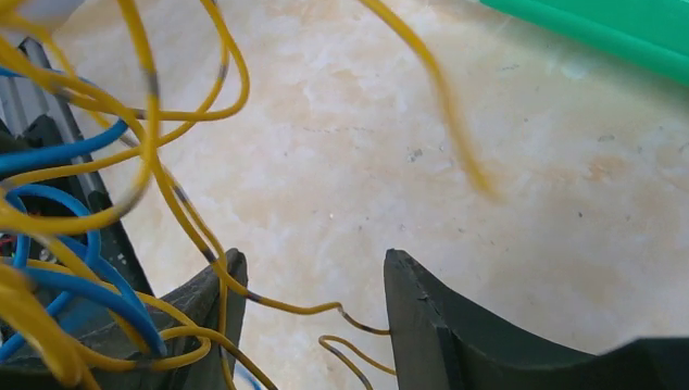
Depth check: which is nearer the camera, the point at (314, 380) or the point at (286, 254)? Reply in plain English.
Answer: The closer one is the point at (314, 380).
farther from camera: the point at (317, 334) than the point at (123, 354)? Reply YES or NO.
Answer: YES.
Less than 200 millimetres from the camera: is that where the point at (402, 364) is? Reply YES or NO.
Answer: YES.
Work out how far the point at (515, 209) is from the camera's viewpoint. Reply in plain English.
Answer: Looks like 206 millimetres.
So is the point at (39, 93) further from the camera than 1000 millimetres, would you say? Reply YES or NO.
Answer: NO.
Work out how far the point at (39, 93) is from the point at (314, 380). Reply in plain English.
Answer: I'd say 466 millimetres.
